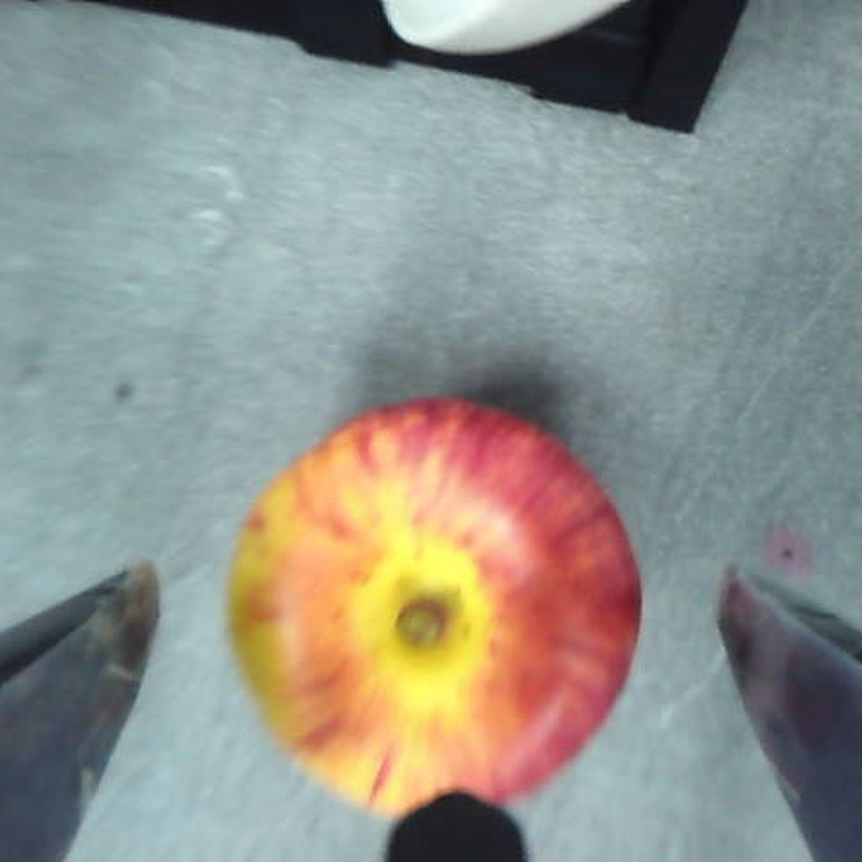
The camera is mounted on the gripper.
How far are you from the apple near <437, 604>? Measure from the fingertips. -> About 0.3 in
